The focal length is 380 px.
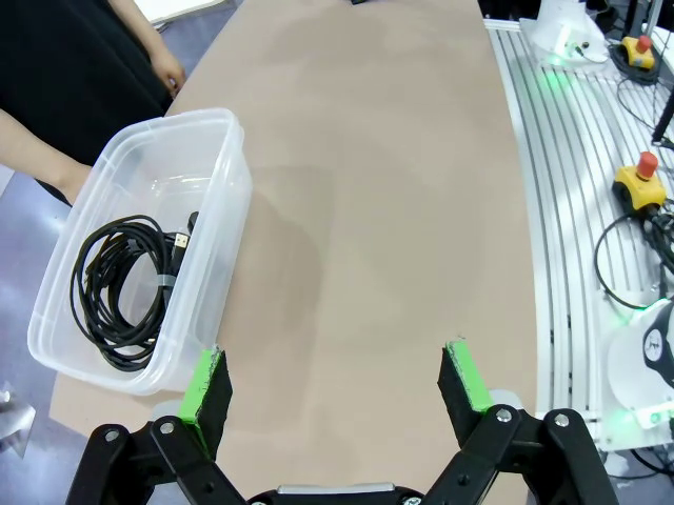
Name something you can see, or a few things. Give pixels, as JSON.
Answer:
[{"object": "clear plastic bin", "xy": [211, 226]}]

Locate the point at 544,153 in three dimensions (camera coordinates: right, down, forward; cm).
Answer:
(39.7, -20.3, 63.4)

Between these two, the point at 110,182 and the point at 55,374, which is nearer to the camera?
the point at 110,182

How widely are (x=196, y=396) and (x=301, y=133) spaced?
488mm

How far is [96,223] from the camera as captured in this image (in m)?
0.427

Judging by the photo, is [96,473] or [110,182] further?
[110,182]

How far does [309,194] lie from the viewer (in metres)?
0.483

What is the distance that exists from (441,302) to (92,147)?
689 mm

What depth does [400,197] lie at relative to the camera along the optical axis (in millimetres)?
457

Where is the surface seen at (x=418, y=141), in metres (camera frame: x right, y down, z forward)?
(0.112, -0.161, 0.496)

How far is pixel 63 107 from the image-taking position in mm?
534

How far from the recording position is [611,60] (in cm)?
71.5

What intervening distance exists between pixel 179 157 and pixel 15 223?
2.622 meters

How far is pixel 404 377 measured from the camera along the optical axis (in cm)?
35.8

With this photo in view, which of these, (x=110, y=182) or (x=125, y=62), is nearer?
(x=110, y=182)

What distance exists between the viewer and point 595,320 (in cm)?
47.7

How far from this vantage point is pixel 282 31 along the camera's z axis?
0.712 m

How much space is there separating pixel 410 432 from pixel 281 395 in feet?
0.438
